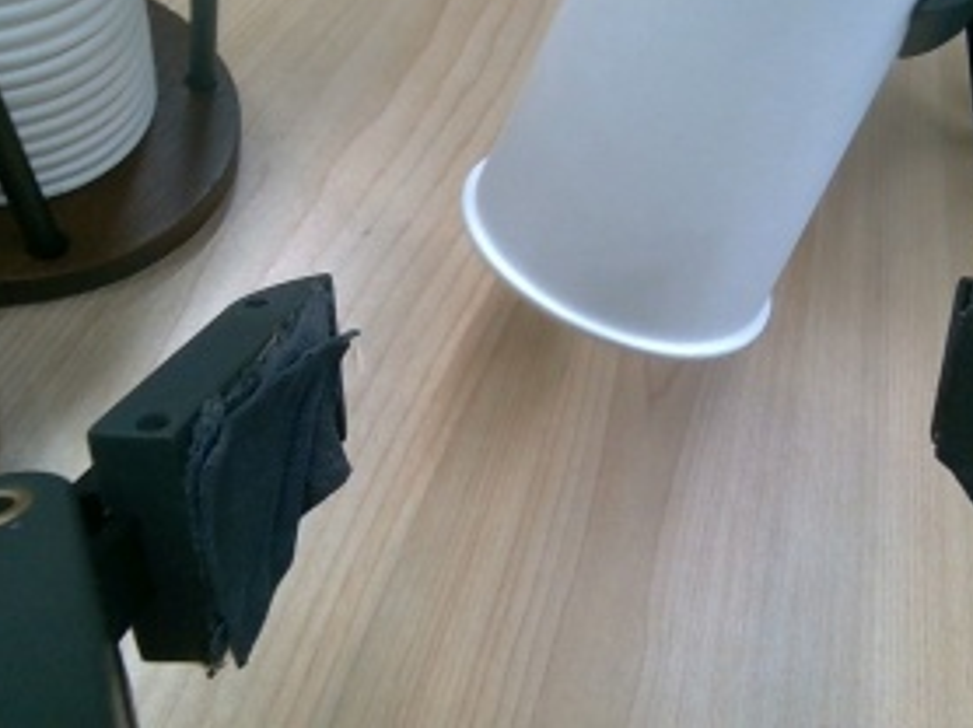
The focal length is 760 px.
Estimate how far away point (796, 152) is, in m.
0.139
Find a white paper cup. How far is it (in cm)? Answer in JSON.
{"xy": [726, 36], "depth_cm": 12.8}
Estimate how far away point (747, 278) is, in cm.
15.4
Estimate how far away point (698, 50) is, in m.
0.130
